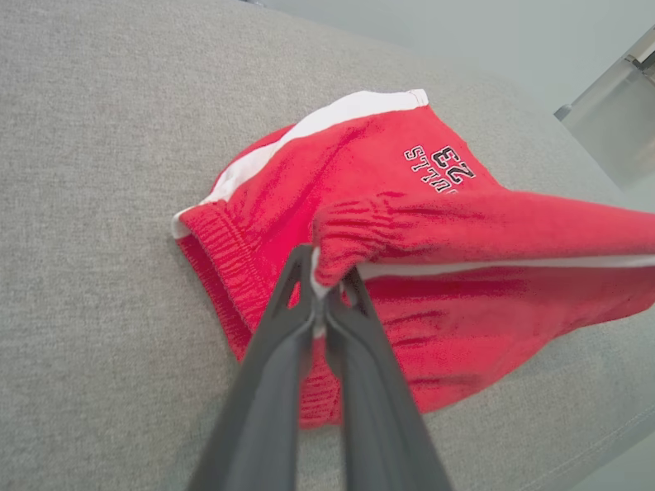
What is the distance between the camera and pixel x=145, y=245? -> 0.191 metres
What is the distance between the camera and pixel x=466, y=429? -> 0.234 metres
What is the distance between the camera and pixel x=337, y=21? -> 0.787 metres
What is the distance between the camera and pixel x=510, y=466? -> 0.243 metres
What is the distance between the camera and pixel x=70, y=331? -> 0.159 metres
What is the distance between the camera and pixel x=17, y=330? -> 0.150 metres
